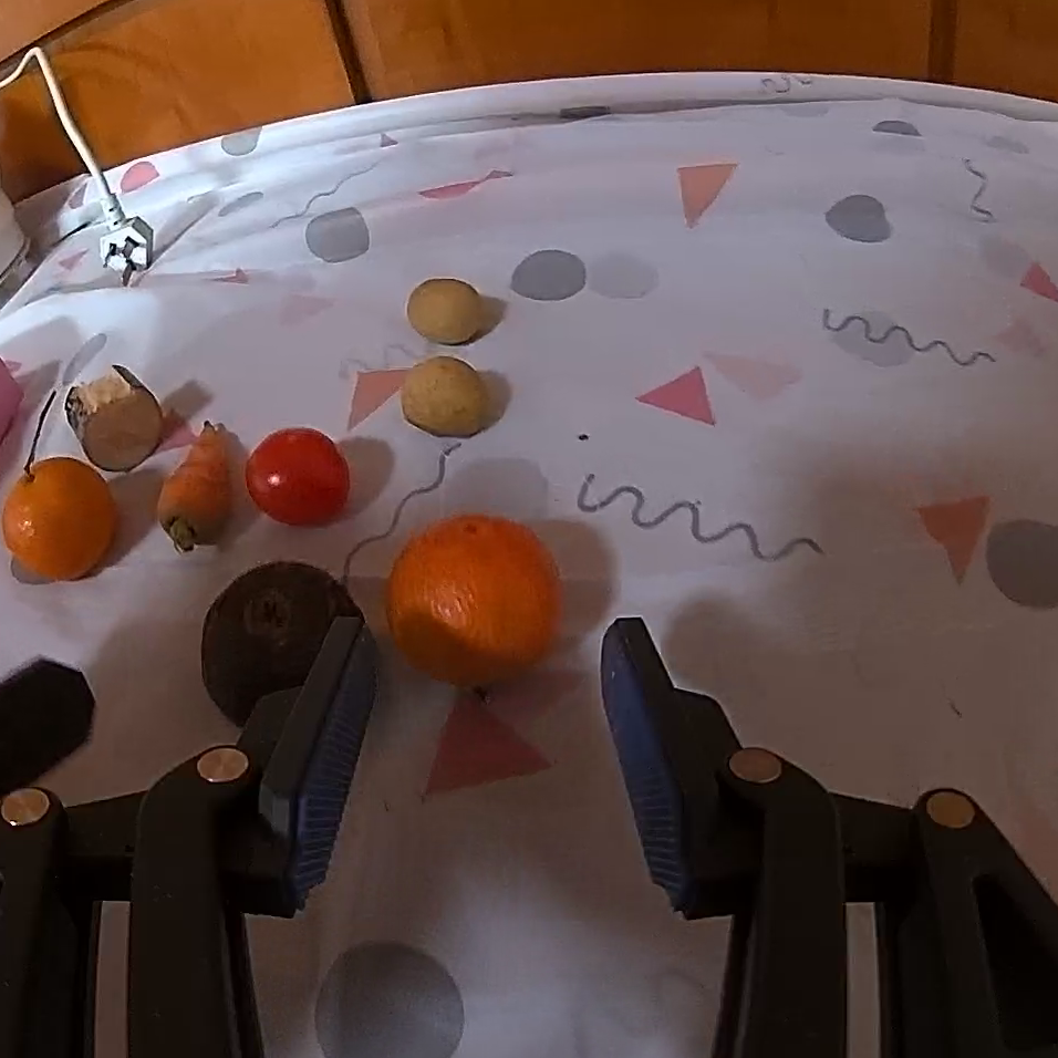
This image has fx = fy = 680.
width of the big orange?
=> 0.039 meters
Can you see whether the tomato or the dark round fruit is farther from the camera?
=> the tomato
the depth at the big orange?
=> 0.137 meters
